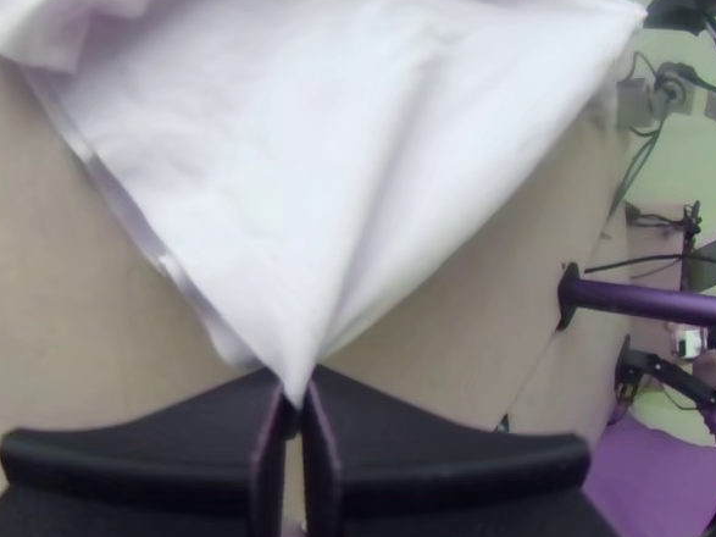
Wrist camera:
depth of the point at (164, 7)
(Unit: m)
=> 0.14 m
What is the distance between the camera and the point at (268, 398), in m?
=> 0.08 m
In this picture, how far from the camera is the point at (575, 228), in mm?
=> 394 mm
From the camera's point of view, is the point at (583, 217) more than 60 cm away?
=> No
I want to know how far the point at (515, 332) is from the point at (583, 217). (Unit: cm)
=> 18 cm
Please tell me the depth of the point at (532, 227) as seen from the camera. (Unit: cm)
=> 33 cm
